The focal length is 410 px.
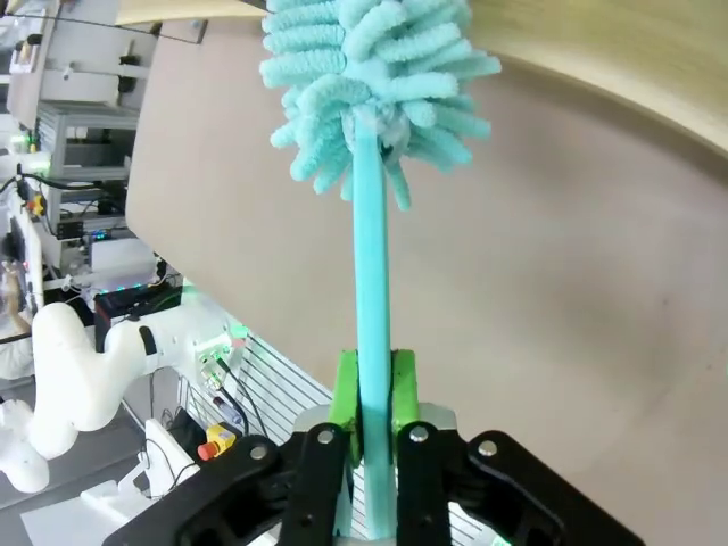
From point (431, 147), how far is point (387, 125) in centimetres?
2.6

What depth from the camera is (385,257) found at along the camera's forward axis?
0.395 ft

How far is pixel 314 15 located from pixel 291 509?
150 mm

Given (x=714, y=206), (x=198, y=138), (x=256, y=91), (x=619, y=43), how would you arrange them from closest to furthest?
(x=619, y=43) → (x=714, y=206) → (x=256, y=91) → (x=198, y=138)

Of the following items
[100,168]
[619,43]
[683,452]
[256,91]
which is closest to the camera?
[619,43]

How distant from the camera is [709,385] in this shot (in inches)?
10.93

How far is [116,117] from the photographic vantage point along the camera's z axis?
5.554 ft

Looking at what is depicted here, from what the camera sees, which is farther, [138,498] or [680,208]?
[138,498]

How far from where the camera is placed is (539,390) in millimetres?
378

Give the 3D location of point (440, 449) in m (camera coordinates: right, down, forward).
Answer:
(0.020, 0.044, 0.100)

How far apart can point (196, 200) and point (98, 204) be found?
1.83m

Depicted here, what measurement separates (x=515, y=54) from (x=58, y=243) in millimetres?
2365

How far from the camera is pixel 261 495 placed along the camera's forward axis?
0.306 feet

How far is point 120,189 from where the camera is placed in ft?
6.30

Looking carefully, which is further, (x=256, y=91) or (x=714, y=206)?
(x=256, y=91)

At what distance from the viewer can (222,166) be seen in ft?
1.90

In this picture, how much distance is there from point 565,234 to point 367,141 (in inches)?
11.39

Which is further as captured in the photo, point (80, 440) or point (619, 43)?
point (80, 440)

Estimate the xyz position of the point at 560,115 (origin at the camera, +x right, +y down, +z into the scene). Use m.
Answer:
(0.179, -0.150, 0.324)

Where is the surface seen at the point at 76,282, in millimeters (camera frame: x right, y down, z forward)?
(-1596, 11, 1902)

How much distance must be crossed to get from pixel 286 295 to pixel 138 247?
2020mm

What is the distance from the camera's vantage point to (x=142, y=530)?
69 mm

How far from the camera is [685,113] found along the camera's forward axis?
5.97 inches
